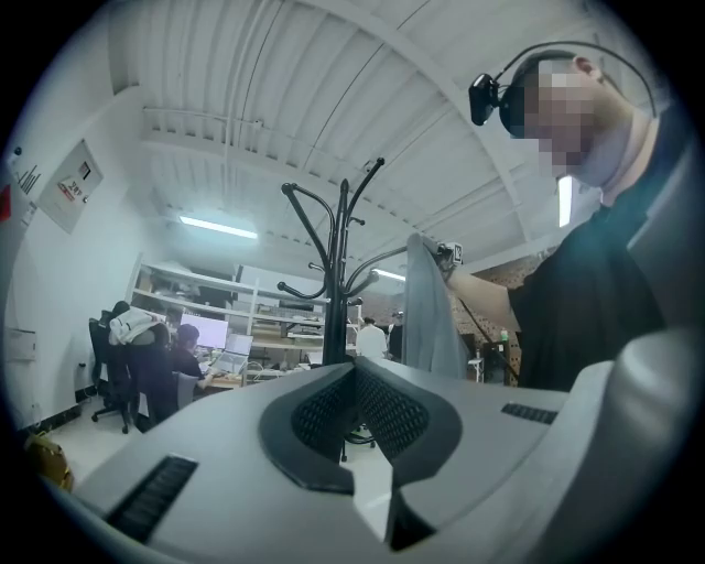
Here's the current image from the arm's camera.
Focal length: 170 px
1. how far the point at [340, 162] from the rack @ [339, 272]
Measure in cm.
About 166 cm, straight-line.
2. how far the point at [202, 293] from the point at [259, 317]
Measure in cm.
About 233 cm, straight-line.
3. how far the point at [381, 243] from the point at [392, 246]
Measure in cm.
About 24 cm, straight-line.
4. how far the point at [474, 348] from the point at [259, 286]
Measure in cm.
About 392 cm, straight-line.
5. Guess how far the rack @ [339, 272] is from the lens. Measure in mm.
374 mm.
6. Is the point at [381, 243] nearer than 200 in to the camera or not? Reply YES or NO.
YES
